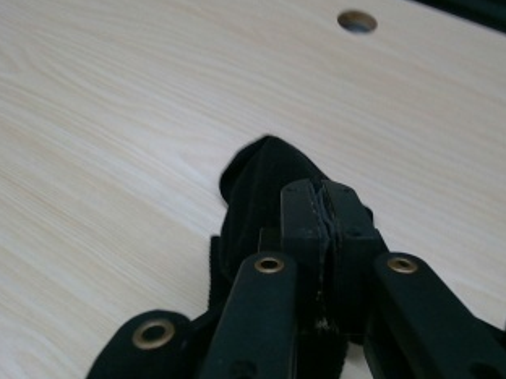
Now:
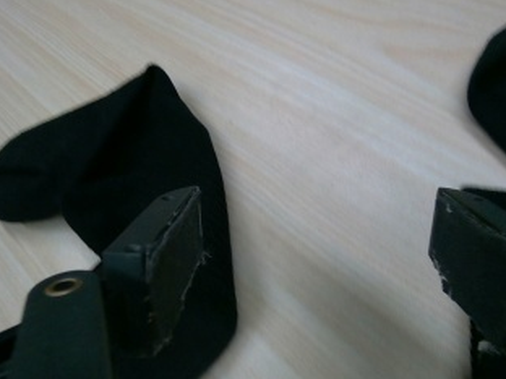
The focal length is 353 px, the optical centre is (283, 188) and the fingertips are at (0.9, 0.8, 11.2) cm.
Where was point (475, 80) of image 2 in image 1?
[225, 177]
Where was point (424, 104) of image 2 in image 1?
[199, 189]
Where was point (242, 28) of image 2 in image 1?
[92, 137]
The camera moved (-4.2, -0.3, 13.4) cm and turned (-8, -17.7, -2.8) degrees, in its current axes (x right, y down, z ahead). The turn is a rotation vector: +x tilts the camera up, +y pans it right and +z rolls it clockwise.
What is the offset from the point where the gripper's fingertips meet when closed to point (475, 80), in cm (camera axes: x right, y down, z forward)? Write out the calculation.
Same point in image 1: (225, 177)
Lens distortion: small
Corrected for the turn = (225, 177) rotated by (8, 17.7, 2.8) degrees = (337, 127)
Disparity in x = 337 - 475 = -138 px
Pixels from centre = 337 - 283 = 54 px
Depth = (focal length · move right - pixels from centre · move ahead) / disparity = (353 · (-4.2) - 54 · 13.4) / (-138) = (-1482.6 - 723.6) / (-138) = -2206.2 / (-138) = 16.0 cm
Right of the camera = (x - centre x) · depth / focal length = (475 - 283) · 16.0 / 353 = 8.7 cm
Down from the camera = (y - centre y) · depth / focal length = (80 - 188) · 16.0 / 353 = -4.9 cm
Offset = (right, down, depth) - fingertips = (8.7, -4.9, 16.0) - (0.9, 0.8, 11.2) = (7.8, -5.7, 4.8) cm
Is that point where the fingertips would close? no
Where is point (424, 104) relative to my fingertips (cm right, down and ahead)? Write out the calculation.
Same point in image 1: (199, 189)
Lens distortion: small
Corrected for the turn = (199, 189) rotated by (8, 17.7, 2.8) degrees = (311, 138)
Disparity in x = 311 - 424 = -113 px
Pixels from centre = 311 - 283 = 28 px
Depth = (focal length · move right - pixels from centre · move ahead) / disparity = (353 · (-4.2) - 28 · 13.4) / (-113) = (-1482.6 - 375.2) / (-113) = -1857.8 / (-113) = 16.4 cm
Right of the camera = (x - centre x) · depth / focal length = (424 - 283) · 16.4 / 353 = 6.6 cm
Down from the camera = (y - centre y) · depth / focal length = (104 - 188) · 16.4 / 353 = -3.9 cm
Offset = (right, down, depth) - fingertips = (6.6, -3.9, 16.4) - (0.9, 0.8, 11.2) = (5.7, -4.7, 5.2) cm
Is that point where the fingertips would close? no
